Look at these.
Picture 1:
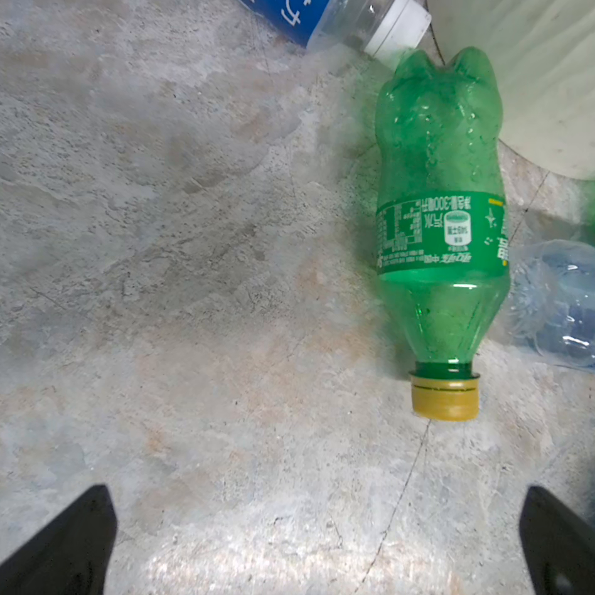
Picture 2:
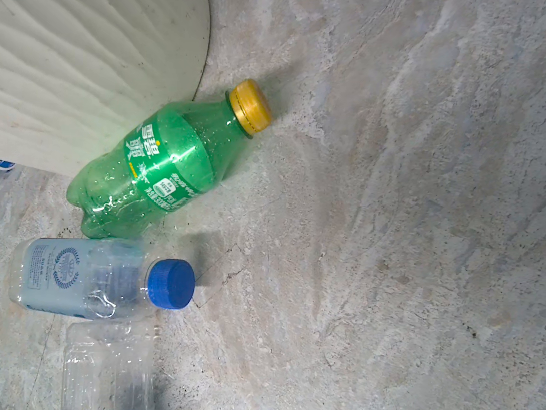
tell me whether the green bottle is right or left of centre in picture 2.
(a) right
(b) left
(b)
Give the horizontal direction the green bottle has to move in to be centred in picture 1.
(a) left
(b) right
(a)
